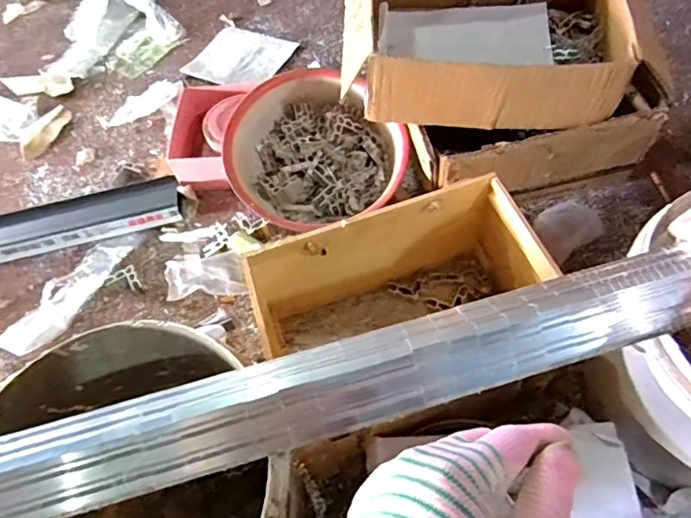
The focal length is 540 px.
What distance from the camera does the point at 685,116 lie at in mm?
999

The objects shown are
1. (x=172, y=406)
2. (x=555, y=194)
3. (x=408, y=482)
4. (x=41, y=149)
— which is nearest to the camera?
(x=408, y=482)

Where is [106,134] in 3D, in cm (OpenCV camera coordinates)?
(-52.0, -27.6, 118.7)

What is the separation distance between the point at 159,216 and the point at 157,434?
0.64 m

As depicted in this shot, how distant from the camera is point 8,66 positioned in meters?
1.36

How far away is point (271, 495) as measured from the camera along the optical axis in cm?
48.3

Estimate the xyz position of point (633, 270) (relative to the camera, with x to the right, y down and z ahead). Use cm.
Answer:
(25.7, 0.9, 47.1)

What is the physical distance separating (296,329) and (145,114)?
632 mm

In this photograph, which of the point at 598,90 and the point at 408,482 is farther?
the point at 598,90

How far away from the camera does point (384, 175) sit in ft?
2.96

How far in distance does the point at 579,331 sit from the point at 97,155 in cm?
104.4

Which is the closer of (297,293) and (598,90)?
(598,90)

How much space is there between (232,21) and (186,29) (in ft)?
0.39

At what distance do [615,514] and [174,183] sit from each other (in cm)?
87.9

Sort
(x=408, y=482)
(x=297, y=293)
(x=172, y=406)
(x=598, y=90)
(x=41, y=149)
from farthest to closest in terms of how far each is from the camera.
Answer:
(x=41, y=149)
(x=297, y=293)
(x=598, y=90)
(x=172, y=406)
(x=408, y=482)

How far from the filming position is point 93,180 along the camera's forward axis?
3.652 feet

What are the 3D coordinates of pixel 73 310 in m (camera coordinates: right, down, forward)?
(-0.462, 0.084, 0.958)

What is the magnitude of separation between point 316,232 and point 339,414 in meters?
0.32

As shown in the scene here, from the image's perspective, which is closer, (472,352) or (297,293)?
(472,352)

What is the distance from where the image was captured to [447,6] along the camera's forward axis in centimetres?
91.7

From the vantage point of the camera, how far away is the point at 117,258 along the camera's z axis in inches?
39.53

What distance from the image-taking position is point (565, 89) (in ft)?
2.39

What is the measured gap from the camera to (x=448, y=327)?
1.493 ft
